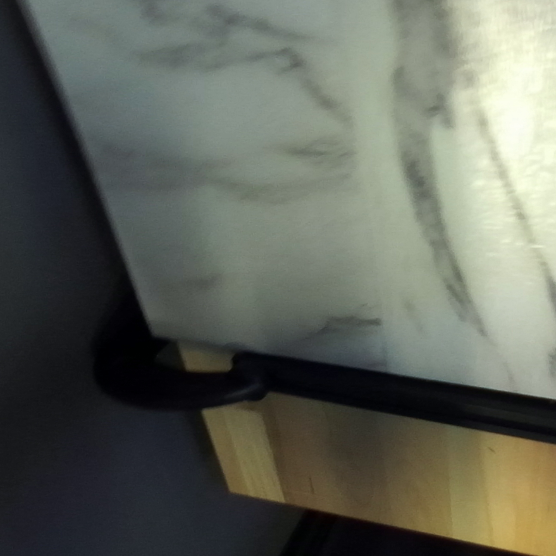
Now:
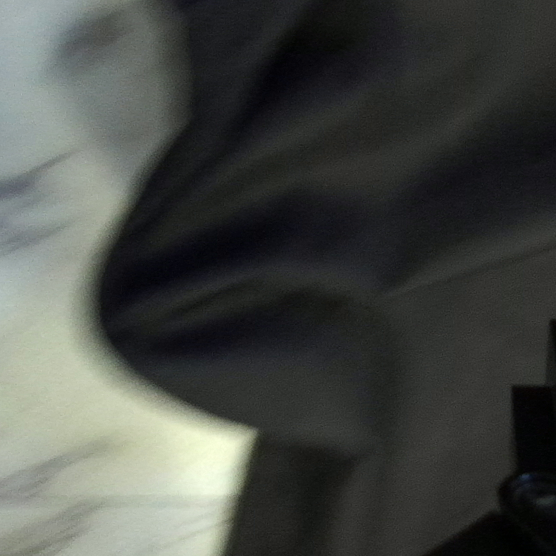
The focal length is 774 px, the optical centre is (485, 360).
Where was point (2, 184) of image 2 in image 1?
out of view
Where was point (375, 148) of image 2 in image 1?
out of view
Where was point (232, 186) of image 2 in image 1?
out of view
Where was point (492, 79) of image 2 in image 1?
out of view
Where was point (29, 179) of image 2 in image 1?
out of view
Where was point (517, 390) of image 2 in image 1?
on the gripper
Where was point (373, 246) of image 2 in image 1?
out of view
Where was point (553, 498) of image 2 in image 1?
on the gripper
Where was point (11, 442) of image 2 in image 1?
out of view
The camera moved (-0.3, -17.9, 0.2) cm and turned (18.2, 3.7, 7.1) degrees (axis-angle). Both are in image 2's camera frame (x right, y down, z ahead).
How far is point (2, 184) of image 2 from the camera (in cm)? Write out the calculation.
In image 1: out of view, so can't triangulate
Depth: about 27.0 cm
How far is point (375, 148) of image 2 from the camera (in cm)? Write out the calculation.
In image 1: out of view, so can't triangulate
Depth: about 24.9 cm
